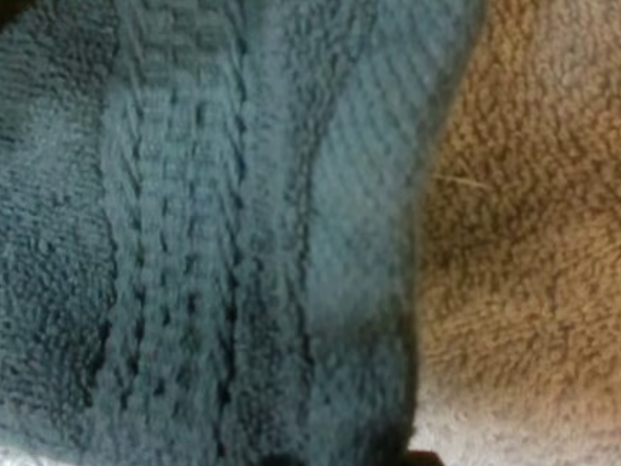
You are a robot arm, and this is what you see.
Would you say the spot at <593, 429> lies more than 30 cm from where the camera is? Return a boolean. False
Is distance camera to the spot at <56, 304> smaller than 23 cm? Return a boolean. True
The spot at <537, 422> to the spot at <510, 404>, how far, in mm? About 6 mm apart.
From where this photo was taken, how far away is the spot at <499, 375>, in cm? It's roughly 15.7 cm from the lens.
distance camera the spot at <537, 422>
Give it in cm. About 15.9 cm.
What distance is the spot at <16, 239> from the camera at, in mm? Roughly 141 mm from the viewpoint.
